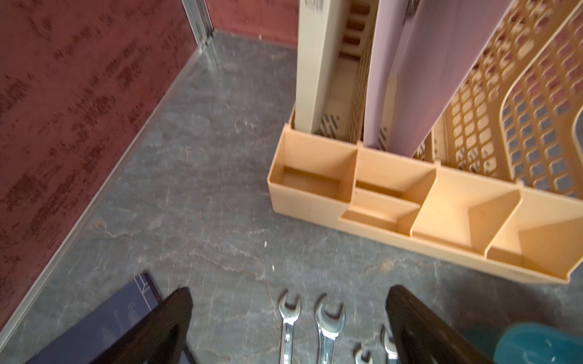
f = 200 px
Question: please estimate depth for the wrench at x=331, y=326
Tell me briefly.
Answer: About 230 millimeters from the camera.

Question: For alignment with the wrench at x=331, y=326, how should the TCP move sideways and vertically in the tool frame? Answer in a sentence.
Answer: That's 47 millimeters to the right and 154 millimeters down.

